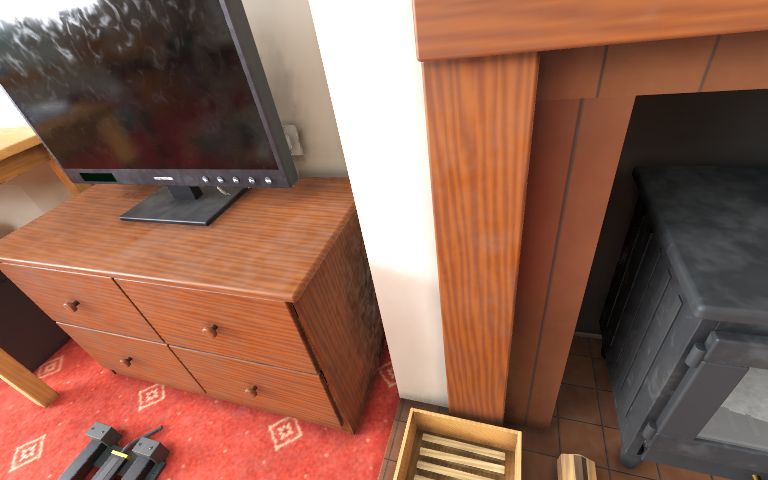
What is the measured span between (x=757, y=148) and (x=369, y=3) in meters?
0.781

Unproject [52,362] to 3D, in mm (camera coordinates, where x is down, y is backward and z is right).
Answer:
(472, -1403, -1278)

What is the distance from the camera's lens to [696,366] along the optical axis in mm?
530

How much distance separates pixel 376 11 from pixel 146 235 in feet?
2.563

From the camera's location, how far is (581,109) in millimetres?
448

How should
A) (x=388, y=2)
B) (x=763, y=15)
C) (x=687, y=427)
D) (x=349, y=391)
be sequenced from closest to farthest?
(x=763, y=15) < (x=388, y=2) < (x=687, y=427) < (x=349, y=391)

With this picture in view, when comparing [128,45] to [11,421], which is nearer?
[128,45]

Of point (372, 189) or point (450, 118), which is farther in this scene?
point (372, 189)

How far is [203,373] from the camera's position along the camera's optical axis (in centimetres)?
102.1

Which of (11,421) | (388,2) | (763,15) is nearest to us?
(763,15)

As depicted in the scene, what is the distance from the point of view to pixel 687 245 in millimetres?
558

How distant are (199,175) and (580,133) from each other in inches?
32.15

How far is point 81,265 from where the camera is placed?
2.739 feet

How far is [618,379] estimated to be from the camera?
0.826 m

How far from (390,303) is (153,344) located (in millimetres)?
692

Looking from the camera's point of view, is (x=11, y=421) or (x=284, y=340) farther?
(x=11, y=421)

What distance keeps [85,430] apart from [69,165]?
0.824 m

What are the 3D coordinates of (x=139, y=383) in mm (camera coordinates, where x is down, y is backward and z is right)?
(498, -1264, -849)

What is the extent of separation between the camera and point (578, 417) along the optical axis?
0.927 metres

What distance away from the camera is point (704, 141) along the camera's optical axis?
2.342 ft

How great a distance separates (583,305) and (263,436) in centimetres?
99.9

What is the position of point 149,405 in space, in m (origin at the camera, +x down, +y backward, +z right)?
(0.540, -1.188, -0.765)

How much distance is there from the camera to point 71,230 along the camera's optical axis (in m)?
0.982
